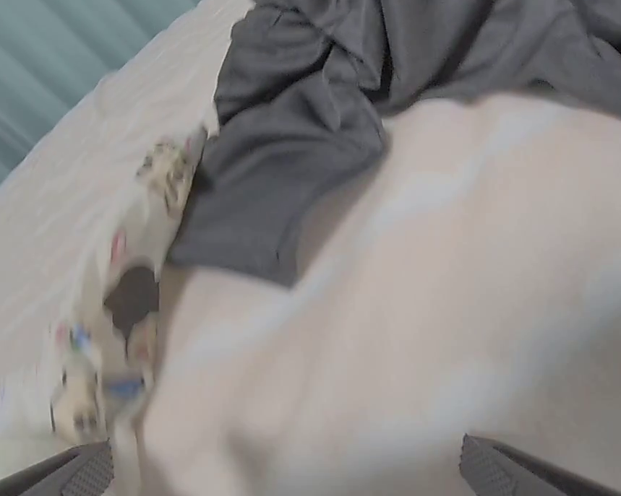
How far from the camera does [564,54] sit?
126 mm

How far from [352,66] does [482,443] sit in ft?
0.544

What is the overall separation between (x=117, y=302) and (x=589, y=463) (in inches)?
7.12

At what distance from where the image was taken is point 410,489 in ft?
0.307

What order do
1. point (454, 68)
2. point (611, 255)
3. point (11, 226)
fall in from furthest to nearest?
point (11, 226) > point (454, 68) > point (611, 255)

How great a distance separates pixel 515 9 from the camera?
5.49 inches

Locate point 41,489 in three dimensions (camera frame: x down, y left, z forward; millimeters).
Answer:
(49, 54, 55)

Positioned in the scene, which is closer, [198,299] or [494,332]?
[494,332]

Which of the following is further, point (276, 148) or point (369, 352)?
point (276, 148)

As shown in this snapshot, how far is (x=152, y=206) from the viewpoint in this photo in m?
0.167

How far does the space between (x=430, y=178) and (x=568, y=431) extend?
0.107 metres

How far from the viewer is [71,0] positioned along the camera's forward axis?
89.7 centimetres

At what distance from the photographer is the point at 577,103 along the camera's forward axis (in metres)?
0.140

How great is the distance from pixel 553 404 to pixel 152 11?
4.469ft

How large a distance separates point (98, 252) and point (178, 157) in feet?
0.219

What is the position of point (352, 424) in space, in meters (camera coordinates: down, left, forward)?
(0.056, -0.014, 0.112)

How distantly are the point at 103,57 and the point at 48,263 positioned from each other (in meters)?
1.057

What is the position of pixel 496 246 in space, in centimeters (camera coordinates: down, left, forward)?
(-0.1, -6.5, 12.5)

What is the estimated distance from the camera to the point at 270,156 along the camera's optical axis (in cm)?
18.2

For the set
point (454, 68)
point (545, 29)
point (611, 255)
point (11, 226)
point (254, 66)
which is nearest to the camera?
point (611, 255)

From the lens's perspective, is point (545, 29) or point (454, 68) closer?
point (545, 29)

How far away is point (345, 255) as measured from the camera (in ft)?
0.501

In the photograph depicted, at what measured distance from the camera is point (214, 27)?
20.81 inches
